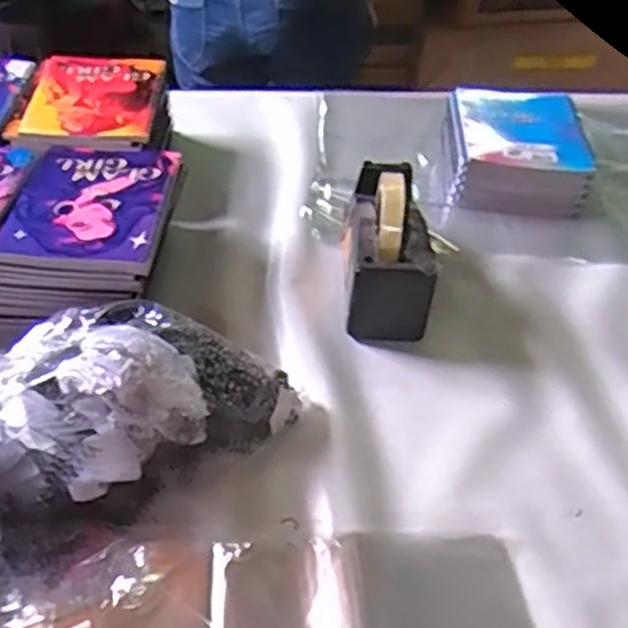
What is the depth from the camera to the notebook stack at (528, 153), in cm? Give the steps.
Edge pixels: (443, 153), (593, 153)
True span parallel to the image plane ≈ 19.2 cm
Span in pixels = 593 − 443 = 150 px
Focal length ≈ 760 px
Distance from the camera = focal length × true span / span in pixels = 760 × 19.2 / 150 = 97.3 cm
